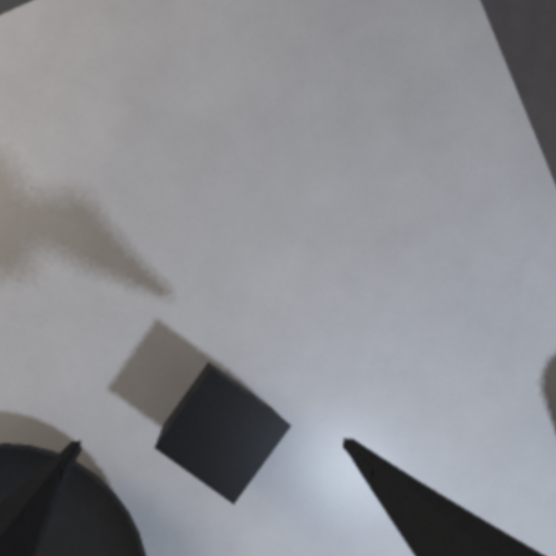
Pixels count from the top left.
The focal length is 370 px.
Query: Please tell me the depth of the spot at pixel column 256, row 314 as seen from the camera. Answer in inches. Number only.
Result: 10.1
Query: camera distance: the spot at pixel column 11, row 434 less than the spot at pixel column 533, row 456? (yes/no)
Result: yes
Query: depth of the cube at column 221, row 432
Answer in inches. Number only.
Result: 7.3
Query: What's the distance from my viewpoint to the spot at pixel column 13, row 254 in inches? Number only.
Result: 8.8
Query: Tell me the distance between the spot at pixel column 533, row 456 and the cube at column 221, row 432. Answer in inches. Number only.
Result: 9.0
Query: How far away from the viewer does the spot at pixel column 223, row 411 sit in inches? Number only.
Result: 7.4
